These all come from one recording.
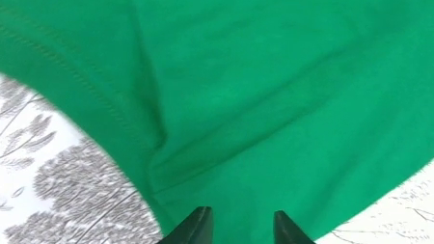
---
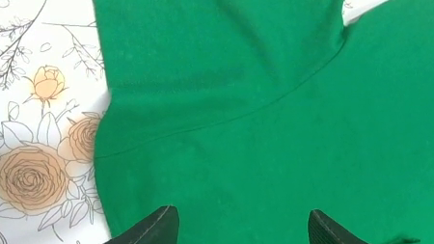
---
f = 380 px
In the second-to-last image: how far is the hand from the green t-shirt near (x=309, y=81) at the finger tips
7.9 centimeters

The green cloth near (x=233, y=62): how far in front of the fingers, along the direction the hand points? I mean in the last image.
13.2 centimeters

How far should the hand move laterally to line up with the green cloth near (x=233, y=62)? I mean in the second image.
left by 0.6 centimeters

